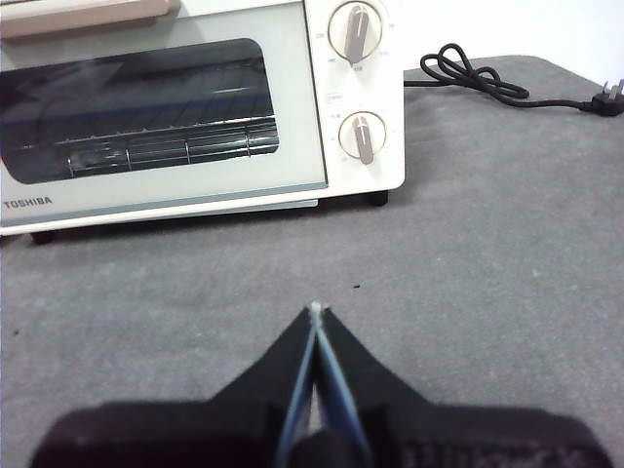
From where this photo was taken, how far away is the spot at (314,413)? In centimeters, please. Digits only.
Answer: 23.8
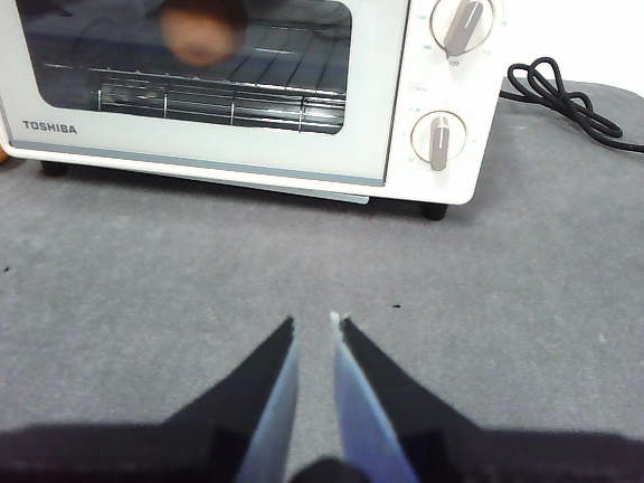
From where this photo was taken, how far away is the spot at (409,454)? In centimeters, please. Digits only.
Answer: 7.1
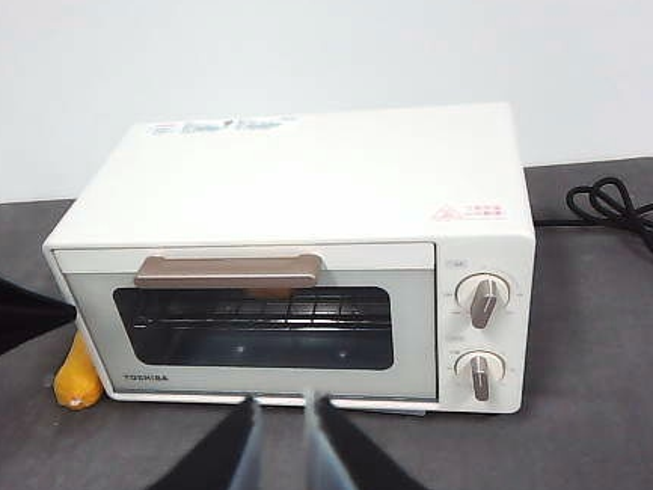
From where this photo was taken, how far away is the spot at (207,251)? In centimeters, please. Digits only.
Answer: 49.2
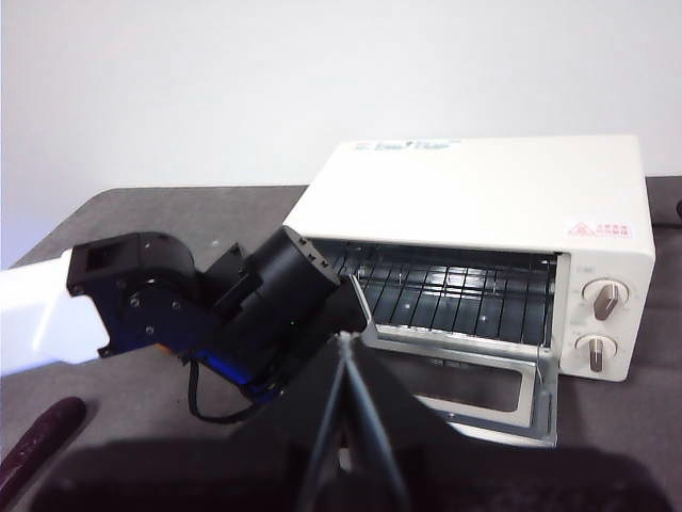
From where this photo was taken, how far away is the spot at (317,126)? In centimeters, please. Digits only.
Answer: 91.1
